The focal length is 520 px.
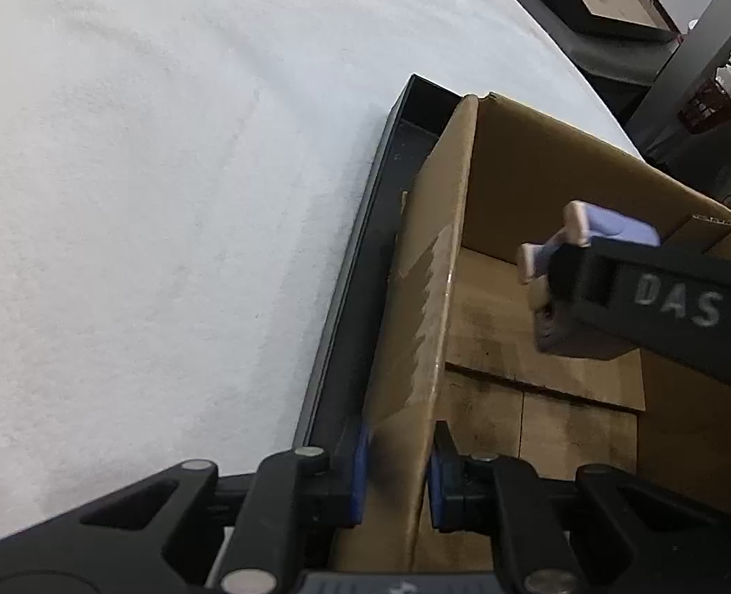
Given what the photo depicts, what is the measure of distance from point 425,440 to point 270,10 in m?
0.285

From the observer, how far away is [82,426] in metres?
0.159

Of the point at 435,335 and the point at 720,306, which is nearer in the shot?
the point at 720,306

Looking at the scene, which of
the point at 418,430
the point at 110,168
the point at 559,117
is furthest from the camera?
the point at 559,117

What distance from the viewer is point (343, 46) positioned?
0.978 ft

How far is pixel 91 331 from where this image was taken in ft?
0.570

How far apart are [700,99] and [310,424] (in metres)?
0.621

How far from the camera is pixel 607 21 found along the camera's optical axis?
1.672 feet

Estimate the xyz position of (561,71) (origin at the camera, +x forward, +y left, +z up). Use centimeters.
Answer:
(39.7, -16.9, 19.9)

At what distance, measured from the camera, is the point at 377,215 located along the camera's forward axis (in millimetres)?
245

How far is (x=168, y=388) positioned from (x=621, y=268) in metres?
0.154

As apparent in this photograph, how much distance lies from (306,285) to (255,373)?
45 mm

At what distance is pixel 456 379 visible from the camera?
0.209m

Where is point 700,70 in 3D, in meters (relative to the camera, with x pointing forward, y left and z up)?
(0.419, -0.347, 0.242)

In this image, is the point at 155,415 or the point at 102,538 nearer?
the point at 102,538

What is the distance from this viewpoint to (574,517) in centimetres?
8.6

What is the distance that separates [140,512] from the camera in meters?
0.081

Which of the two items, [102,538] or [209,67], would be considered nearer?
[102,538]

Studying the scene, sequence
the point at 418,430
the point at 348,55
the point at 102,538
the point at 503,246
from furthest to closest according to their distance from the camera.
the point at 348,55 → the point at 503,246 → the point at 418,430 → the point at 102,538

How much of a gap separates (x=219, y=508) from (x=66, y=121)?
0.660 ft

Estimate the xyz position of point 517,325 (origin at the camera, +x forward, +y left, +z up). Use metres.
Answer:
(0.229, -0.069, -0.013)

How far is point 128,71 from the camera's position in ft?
0.749

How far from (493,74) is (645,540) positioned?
0.358m
